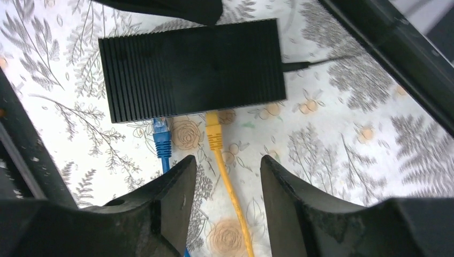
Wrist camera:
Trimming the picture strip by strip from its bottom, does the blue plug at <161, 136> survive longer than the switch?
No.
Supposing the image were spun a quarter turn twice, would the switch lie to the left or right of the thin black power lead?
Right.
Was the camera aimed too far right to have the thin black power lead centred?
No.
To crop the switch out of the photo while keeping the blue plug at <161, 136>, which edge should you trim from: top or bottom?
Top.
